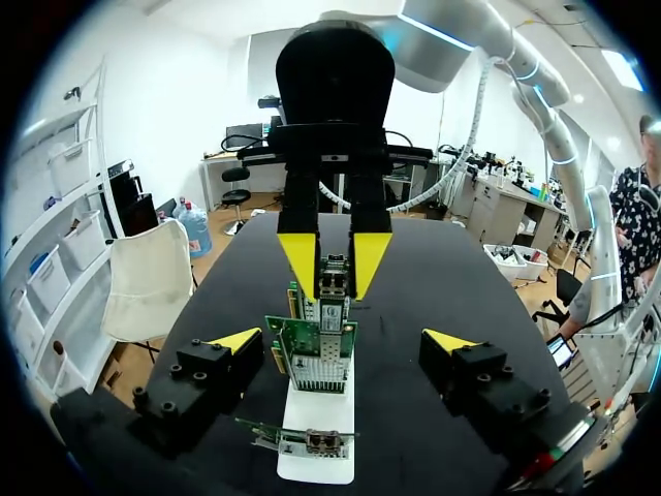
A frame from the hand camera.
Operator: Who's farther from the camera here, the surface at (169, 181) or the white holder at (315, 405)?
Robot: the surface at (169, 181)
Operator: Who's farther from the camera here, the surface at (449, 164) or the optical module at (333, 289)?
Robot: the surface at (449, 164)
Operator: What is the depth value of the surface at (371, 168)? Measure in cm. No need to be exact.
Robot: 13 cm
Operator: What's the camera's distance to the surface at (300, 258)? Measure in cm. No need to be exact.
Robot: 11 cm
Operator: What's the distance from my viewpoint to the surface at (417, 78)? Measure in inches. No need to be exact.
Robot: 7 in
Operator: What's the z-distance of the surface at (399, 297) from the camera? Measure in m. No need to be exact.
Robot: 0.38 m
